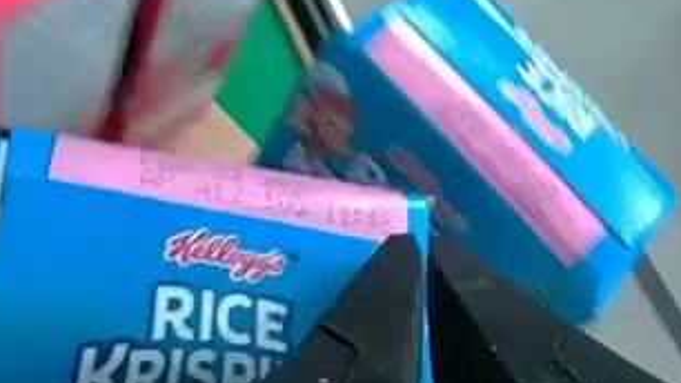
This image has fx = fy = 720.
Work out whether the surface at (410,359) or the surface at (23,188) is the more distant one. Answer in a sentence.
The surface at (23,188) is further away.
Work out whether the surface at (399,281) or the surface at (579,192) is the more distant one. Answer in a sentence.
The surface at (579,192) is further away.
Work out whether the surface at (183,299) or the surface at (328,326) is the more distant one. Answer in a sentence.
The surface at (183,299) is further away.
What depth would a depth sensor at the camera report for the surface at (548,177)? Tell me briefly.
Maybe 13.2 cm.
